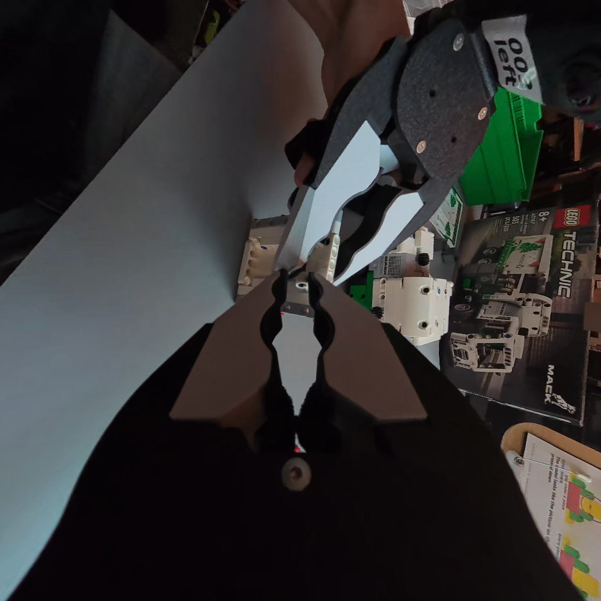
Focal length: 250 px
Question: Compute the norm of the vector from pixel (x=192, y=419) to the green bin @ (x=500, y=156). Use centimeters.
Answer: 60.1 centimeters

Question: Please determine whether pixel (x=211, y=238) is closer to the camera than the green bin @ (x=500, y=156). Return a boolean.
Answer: true

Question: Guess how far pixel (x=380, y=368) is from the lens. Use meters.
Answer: 0.077 meters

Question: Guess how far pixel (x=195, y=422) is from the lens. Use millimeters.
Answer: 63 millimeters

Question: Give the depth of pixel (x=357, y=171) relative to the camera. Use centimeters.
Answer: 13.5 centimeters

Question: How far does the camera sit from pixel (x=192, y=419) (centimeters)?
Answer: 6.4 centimeters

